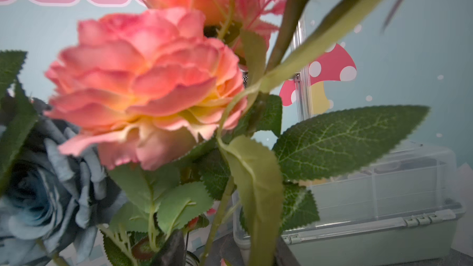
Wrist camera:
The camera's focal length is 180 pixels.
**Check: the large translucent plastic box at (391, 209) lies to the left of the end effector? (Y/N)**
N

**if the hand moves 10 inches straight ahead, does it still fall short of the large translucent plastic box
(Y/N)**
N

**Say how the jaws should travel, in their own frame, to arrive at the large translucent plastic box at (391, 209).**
right: 12.1 inches; down: 6.4 inches; forward: 6.7 inches

